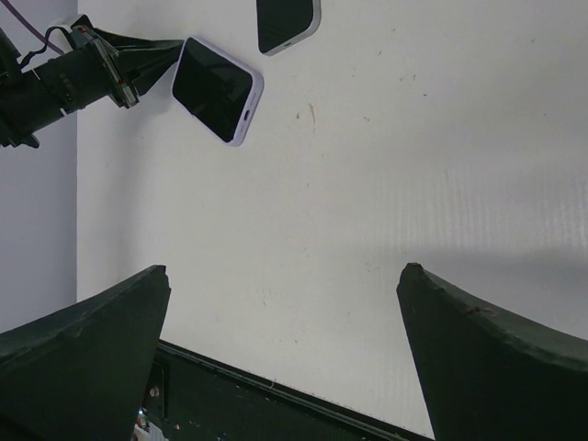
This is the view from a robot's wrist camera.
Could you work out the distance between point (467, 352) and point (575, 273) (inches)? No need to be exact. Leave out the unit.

6

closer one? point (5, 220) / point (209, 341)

point (209, 341)

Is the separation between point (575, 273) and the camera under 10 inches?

yes

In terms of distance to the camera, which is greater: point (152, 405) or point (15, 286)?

point (15, 286)

